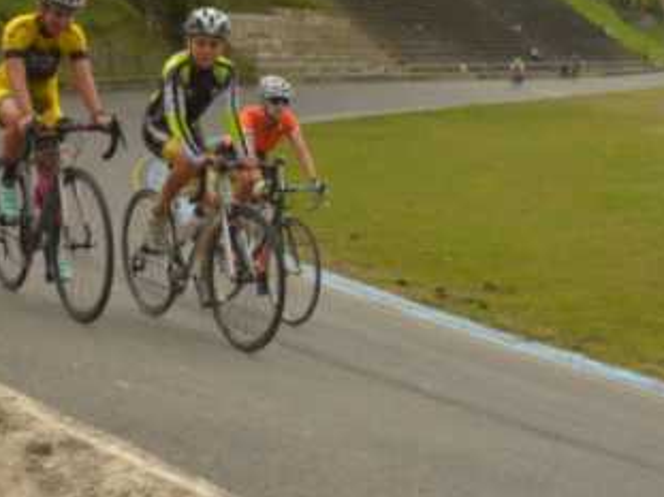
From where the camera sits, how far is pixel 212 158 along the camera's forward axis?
6.35m

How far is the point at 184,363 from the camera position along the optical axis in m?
5.82

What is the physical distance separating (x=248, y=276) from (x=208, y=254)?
0.41 meters

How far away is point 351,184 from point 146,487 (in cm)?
1323

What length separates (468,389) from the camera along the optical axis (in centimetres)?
598

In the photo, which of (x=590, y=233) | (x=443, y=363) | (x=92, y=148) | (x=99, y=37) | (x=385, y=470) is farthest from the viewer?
(x=99, y=37)

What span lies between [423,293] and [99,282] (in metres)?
2.97

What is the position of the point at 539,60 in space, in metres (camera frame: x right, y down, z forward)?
(11.52, -10.53, 65.01)

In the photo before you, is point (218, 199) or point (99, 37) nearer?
point (218, 199)

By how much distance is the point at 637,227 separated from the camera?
462 inches

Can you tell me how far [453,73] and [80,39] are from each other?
49.8m

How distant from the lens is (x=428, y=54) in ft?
189

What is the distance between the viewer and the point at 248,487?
13.4 ft

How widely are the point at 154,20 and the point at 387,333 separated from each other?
3684 cm

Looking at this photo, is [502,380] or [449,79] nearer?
[502,380]

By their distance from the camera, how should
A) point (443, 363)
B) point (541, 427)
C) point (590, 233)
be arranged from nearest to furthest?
point (541, 427)
point (443, 363)
point (590, 233)

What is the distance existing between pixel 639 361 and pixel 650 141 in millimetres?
15635

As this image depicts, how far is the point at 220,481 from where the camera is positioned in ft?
13.5

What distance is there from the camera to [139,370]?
18.2ft

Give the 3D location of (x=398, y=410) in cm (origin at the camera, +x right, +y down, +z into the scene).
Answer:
(30, 74, 538)

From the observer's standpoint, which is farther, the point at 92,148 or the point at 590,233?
the point at 92,148

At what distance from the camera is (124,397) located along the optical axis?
16.5 ft

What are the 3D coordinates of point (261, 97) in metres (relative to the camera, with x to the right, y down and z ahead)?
(-0.45, -0.98, 7.34)
